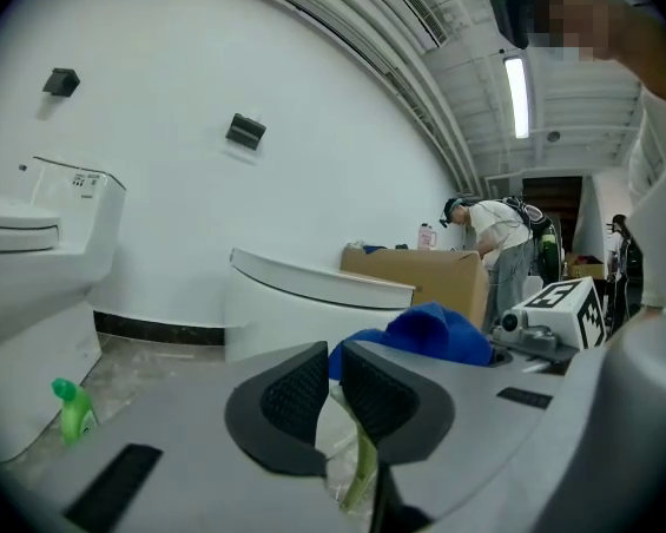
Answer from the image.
1. I'd like the distance from the camera to point (204, 203). In mm, please. No need to be exact.
671
2. From where this photo was taken, how far away is point (198, 300), in mm? No need to be exact.
697
3. At what distance from the camera does point (295, 217) appear, in mm? No need to be exact.
965
4. From where this photo was taken, how far away is point (408, 260), in mm? No need to be exact.
828
5. Please tell me the depth of point (429, 298) as seen from the camera. In mm, please. No need to be exact.
732
6. How far is it from point (295, 217) over to point (417, 185), in mm? No need to be exact.
1635
7. How do point (264, 196) and point (417, 185) compare, which is closer to the camera?
point (264, 196)
